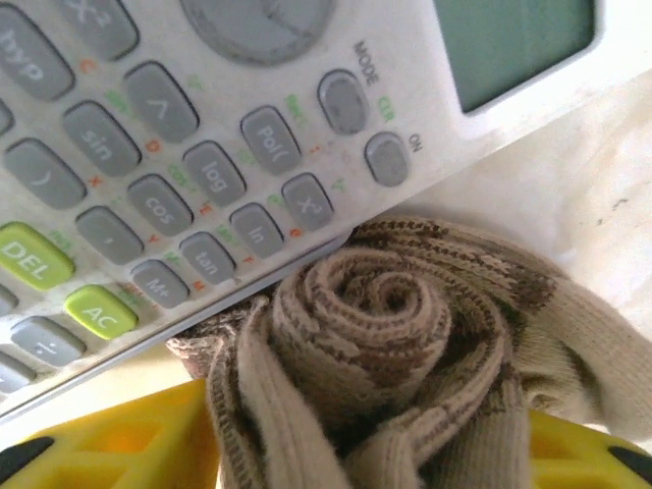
Would you say the grey scientific calculator seen at 204,153 lies more than 3 cm from where the camera is?
Yes.
Find the depth of pixel 359,172. Report lengths in centimetres.
6.4
How far does the camera sit from the rolled argyle sock seen at 377,316 in centimetres?
7.2
Let me check the distance from the grey scientific calculator seen at 204,153 to pixel 387,192. Report lengths in centimetres.
3.0
Could you estimate how far pixel 406,245 is from the camera in centimetres?
8.3
